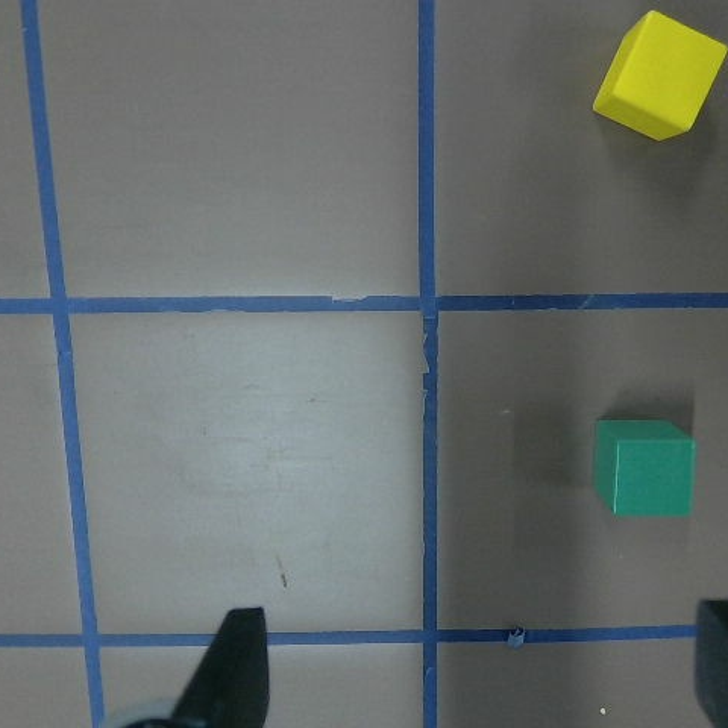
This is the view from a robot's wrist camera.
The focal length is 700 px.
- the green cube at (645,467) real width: 6.5 centimetres
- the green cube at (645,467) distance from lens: 42.9 centimetres
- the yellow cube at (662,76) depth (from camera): 38.7 centimetres
